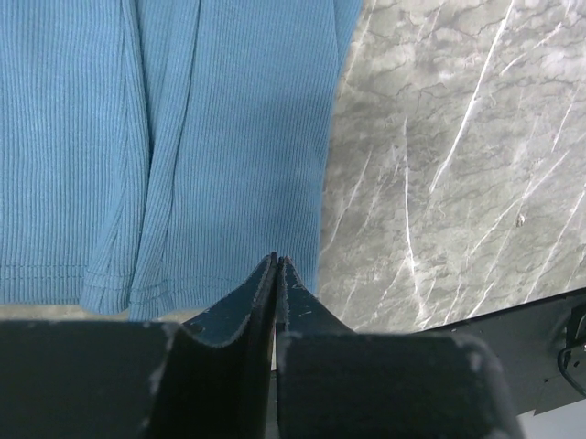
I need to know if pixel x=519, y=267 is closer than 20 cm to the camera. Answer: no
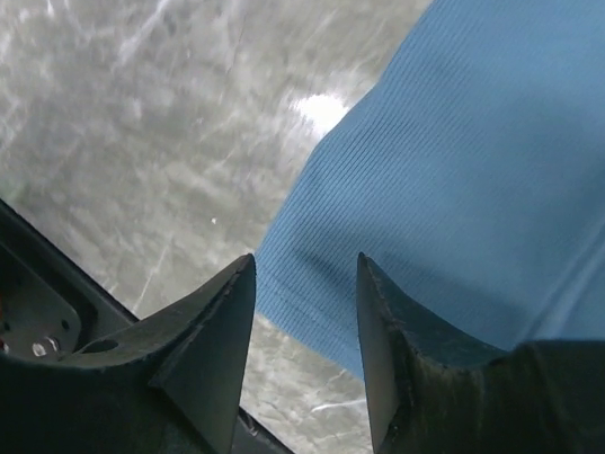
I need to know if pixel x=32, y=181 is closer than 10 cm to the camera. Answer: no
